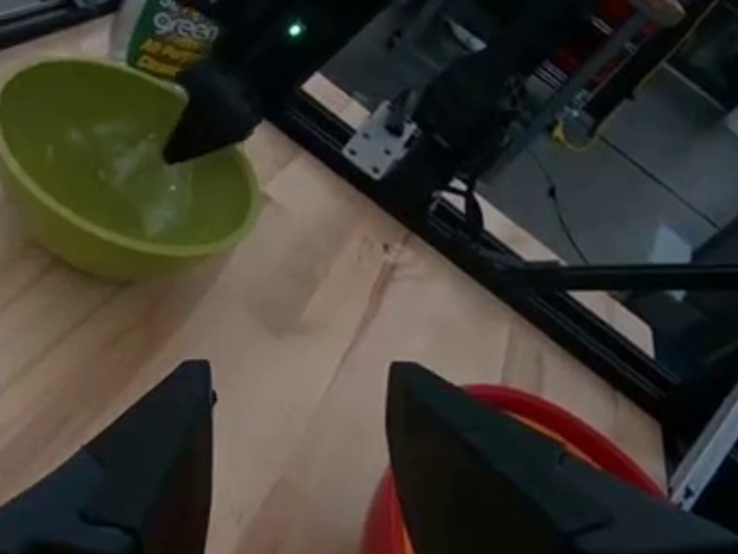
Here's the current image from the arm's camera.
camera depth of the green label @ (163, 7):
23.9 inches
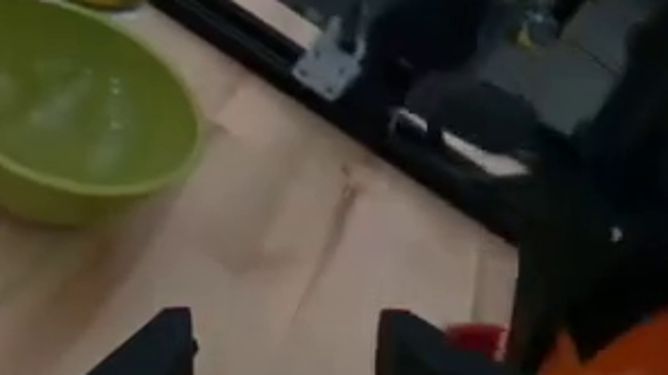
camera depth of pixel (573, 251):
11.1 inches
